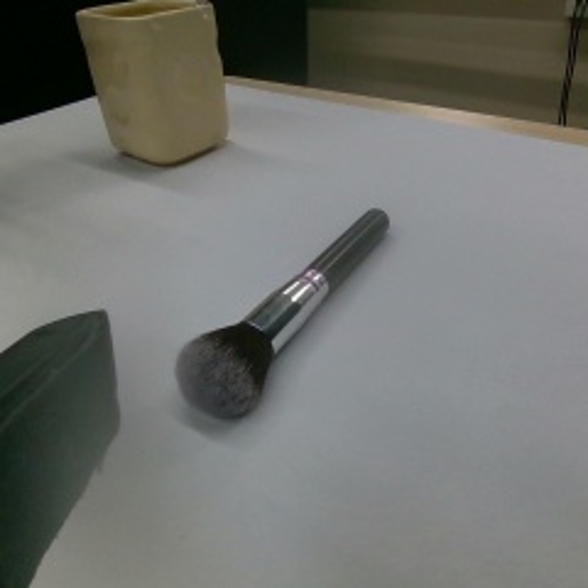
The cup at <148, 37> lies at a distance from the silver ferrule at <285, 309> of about 24.7 centimeters.
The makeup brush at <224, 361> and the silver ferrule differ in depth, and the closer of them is the makeup brush.
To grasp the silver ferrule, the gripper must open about 1.8 centimeters.
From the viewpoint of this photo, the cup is 36.5 centimeters away.
